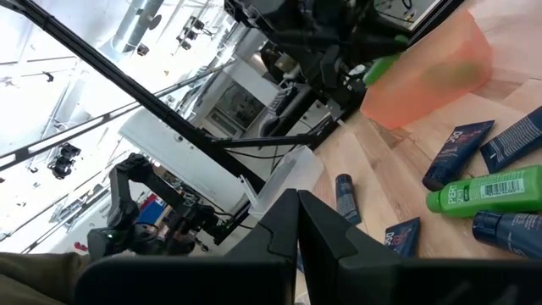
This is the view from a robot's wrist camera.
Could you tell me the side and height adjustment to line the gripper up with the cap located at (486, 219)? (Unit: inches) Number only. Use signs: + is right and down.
6.6, 2.9
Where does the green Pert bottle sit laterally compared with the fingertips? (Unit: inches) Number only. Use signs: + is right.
7.2
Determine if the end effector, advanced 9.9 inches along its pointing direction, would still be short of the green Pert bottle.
Nope.
